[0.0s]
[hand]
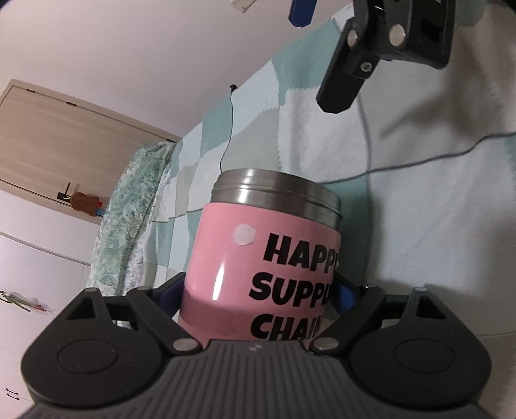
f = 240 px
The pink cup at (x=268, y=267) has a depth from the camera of 99 millimeters.
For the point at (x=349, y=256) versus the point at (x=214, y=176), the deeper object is the point at (x=214, y=176).
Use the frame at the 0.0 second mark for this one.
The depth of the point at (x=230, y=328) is 96 millimeters.
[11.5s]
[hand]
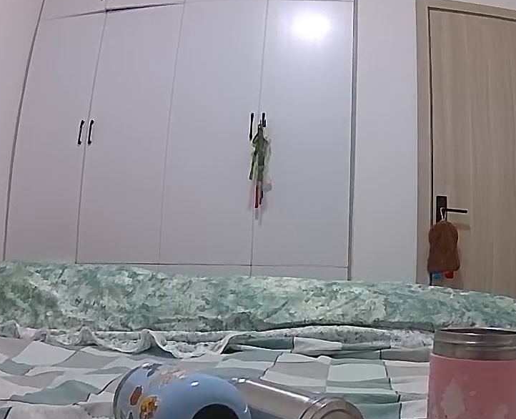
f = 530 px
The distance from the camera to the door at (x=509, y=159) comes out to 2330 millimeters.
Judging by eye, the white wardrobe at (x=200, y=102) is 2519 millimeters from the camera.
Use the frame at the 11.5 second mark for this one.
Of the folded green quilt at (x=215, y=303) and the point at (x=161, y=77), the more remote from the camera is the point at (x=161, y=77).
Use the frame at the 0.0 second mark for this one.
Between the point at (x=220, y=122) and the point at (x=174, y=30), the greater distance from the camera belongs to the point at (x=174, y=30).
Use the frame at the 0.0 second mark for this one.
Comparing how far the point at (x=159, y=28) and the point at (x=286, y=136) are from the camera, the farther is the point at (x=159, y=28).
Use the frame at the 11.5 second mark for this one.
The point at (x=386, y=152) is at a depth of 2390 millimeters.
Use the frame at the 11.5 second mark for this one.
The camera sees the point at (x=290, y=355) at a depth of 1007 millimeters.
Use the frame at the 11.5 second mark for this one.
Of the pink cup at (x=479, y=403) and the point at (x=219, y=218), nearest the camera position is the pink cup at (x=479, y=403).
